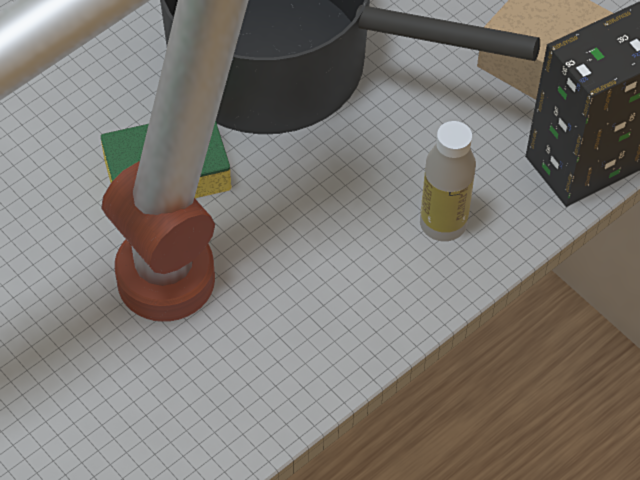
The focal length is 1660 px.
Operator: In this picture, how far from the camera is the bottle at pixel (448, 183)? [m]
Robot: 1.45 meters
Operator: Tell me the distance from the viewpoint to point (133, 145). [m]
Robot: 1.54 meters
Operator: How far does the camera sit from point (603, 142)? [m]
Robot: 1.49 meters
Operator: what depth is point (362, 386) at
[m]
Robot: 1.45 meters
